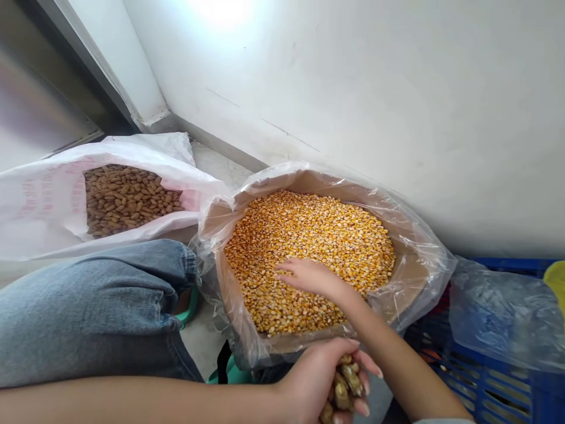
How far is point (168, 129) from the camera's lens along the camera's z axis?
641mm

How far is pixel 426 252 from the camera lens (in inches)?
17.63

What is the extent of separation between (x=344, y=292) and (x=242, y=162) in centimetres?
63.8

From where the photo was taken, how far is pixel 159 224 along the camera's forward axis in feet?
1.35

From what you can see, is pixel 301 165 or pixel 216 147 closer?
pixel 301 165

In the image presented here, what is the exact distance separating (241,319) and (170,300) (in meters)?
0.13

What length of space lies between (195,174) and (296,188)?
0.27m

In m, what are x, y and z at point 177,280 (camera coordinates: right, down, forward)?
(-0.204, 0.176, 0.346)

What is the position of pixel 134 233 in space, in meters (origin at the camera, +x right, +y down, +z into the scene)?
(-0.323, 0.062, 0.380)

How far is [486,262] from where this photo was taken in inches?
19.55

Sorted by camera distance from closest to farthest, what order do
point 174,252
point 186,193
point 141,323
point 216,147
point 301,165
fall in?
point 141,323, point 174,252, point 301,165, point 186,193, point 216,147

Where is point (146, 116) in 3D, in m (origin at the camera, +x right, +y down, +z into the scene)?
(-0.429, -0.398, 0.543)

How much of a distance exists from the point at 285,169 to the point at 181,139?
0.47 m

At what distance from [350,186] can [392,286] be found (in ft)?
1.00

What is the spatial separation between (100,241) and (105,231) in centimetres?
15.9

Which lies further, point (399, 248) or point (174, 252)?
point (399, 248)

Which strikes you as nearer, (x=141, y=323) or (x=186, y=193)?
(x=141, y=323)

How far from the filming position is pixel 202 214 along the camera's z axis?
1.138ft

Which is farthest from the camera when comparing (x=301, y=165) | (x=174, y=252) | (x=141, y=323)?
(x=301, y=165)

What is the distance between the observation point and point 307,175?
42.9cm

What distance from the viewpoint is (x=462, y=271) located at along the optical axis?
17.91 inches

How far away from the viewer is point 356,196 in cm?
49.9

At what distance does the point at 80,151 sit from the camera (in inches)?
10.11
